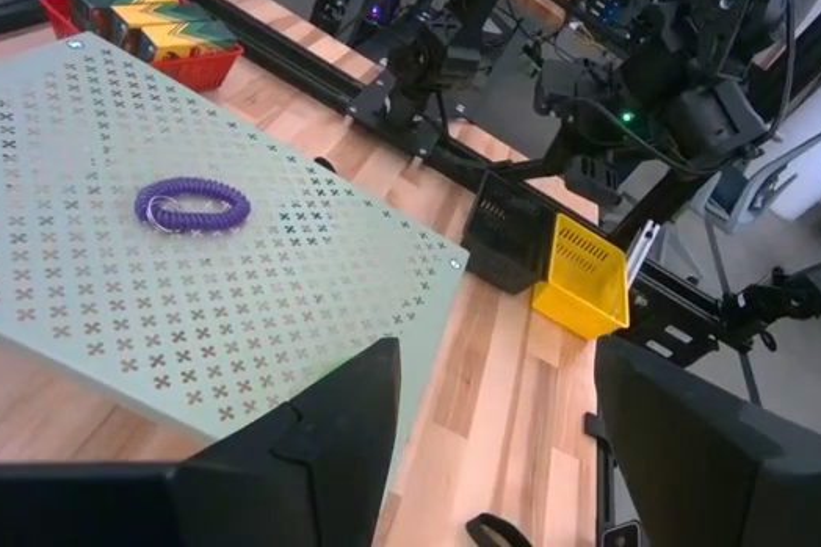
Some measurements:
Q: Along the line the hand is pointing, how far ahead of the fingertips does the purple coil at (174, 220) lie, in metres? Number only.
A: 0.178
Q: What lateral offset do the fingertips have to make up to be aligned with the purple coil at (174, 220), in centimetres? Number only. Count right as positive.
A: -16.9
